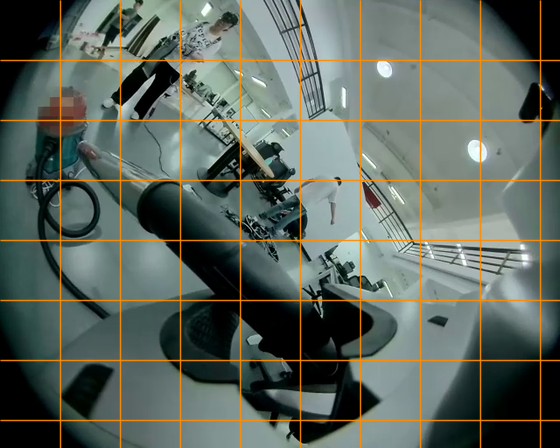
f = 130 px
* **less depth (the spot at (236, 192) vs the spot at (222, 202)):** The spot at (222, 202)
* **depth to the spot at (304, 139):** 400 centimetres
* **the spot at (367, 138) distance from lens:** 569 centimetres
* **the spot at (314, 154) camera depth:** 388 centimetres
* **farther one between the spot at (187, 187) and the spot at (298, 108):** The spot at (298, 108)
